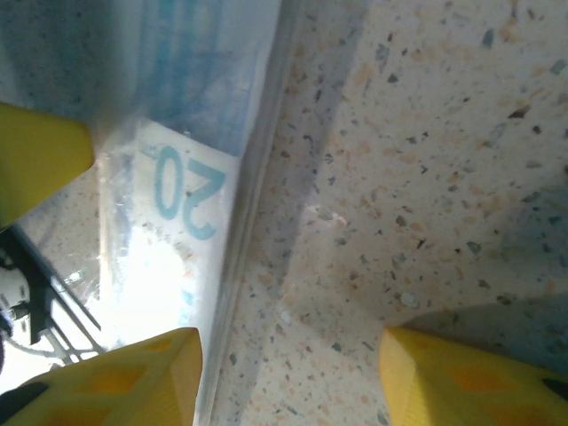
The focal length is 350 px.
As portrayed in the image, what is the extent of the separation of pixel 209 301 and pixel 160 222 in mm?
37

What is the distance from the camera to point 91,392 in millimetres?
62

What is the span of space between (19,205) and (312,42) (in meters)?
0.090

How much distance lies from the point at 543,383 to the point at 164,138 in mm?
127

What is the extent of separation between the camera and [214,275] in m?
0.127

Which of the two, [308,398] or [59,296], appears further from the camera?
[59,296]

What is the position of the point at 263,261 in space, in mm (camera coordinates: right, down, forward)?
(-7, 14, 112)

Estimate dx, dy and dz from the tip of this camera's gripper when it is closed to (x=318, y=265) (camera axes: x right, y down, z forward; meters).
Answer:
(0.008, -0.020, 0.007)

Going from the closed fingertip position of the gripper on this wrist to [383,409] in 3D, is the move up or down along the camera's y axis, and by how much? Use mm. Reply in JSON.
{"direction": "down", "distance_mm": 20}

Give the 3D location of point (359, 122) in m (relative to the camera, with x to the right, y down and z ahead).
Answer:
(0.018, -0.023, 0.084)

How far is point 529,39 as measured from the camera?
0.062m

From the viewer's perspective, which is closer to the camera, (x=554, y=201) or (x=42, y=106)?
(x=554, y=201)

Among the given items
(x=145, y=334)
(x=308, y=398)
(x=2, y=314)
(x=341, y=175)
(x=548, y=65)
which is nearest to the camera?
(x=548, y=65)

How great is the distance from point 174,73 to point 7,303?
0.272 metres

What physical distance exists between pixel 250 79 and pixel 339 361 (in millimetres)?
86

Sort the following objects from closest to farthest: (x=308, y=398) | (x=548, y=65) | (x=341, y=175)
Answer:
(x=548, y=65) < (x=341, y=175) < (x=308, y=398)

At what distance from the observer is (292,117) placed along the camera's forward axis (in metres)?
0.094

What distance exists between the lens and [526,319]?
0.235 feet

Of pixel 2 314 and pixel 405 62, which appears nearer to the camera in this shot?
pixel 405 62

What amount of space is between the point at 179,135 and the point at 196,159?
11mm

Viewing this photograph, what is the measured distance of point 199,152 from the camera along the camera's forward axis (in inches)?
4.66

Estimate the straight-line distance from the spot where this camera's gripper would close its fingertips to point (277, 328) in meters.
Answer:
0.022

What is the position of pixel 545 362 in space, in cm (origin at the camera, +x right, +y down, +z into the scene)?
(5.4, 3.0, 7.1)

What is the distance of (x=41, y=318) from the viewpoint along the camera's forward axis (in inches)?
9.88

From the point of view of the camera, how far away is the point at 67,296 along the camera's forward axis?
0.218 metres

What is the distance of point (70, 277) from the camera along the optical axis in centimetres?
20.8

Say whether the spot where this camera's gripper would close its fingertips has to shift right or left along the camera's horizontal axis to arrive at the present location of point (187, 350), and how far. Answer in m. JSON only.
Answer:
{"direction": "left", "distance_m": 0.025}
